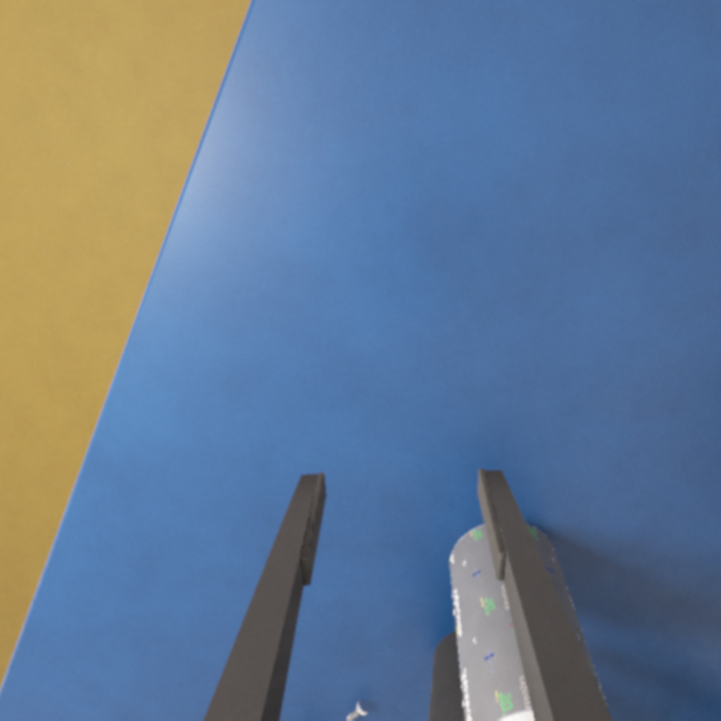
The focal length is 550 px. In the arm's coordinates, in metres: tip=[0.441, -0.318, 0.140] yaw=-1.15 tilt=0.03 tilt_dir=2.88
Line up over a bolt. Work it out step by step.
Bolt: at (359, 709)
Where the gripper would land: (403, 337)
Error right in the picture ≈ -0.034 m
Error up in the picture ≈ -0.289 m
Picture right, in the arm's axes = (cos(yaw), sin(yaw)) = (cos(-1.15), sin(-1.15)) = (0.408, -0.913)
Picture up, in the arm's axes = (-sin(yaw), cos(yaw)) = (0.913, 0.408)
Move = error right · picture right + error up · picture up = -0.034 · (0.408, -0.913) + (-0.289) · (0.913, 0.408) = (-0.278, -0.087) m
New position = tip + move = (0.441, -0.318) + (-0.278, -0.087) = (0.163, -0.405) m
Distance to move = √((-0.278)² + (-0.087)²) = 0.291 m
Lined up before moving (within 0.02 m)? 0.291 ≥ 0.02, so no
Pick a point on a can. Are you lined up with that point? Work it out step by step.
Can: at (493, 630)
Where the gripper would land: (403, 337)
Error right in the picture ≈ 0.043 m
Error up in the picture ≈ -0.123 m
Picture right, in the arm's axes = (cos(yaw), sin(yaw)) = (cos(-1.15), sin(-1.15)) = (0.408, -0.913)
Picture up, in the arm's axes = (-sin(yaw), cos(yaw)) = (0.913, 0.408)
Move = error right · picture right + error up · picture up = 0.043 · (0.408, -0.913) + (-0.123) · (0.913, 0.408) = (-0.095, -0.089) m
New position = tip + move = (0.441, -0.318) + (-0.095, -0.089) = (0.346, -0.407) m
Distance to move = √((-0.095)² + (-0.089)²) = 0.130 m
Lined up (within 0.02 m)? 0.130 ≥ 0.02, so no
